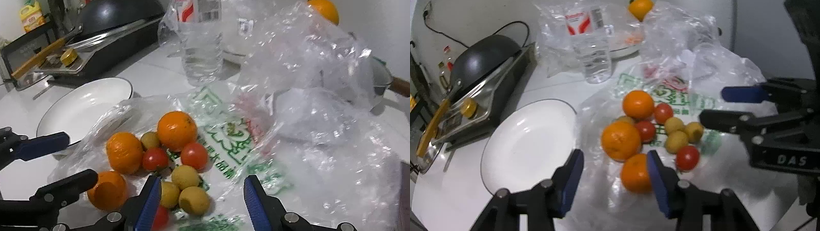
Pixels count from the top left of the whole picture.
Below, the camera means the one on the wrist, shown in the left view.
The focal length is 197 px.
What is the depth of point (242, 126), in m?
0.24
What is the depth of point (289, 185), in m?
0.17
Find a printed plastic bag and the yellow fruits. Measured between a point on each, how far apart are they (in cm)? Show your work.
Printed plastic bag: at (236, 149), depth ≈ 21.5 cm
Yellow fruits: at (186, 177), depth ≈ 17.1 cm
Gap in the image plane ≈ 5.7 cm
Depth gap = 21.5 - 17.1 = 4.4 cm
Straight-line distance = √(gap in the image plane² + depth gap²) = √(5.7² + 4.4²) = 7.2 cm
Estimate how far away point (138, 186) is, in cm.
18.7
